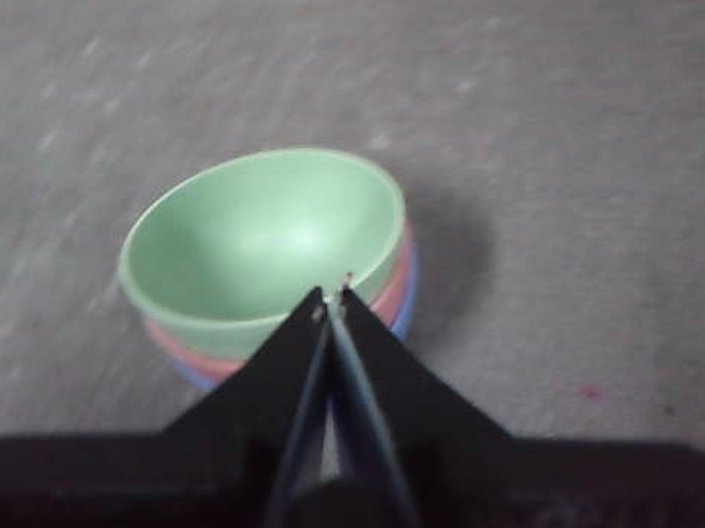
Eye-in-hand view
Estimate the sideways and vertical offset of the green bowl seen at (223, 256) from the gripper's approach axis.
6.9 cm to the left; 13.6 cm down
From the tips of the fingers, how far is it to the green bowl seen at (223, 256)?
31.2 cm
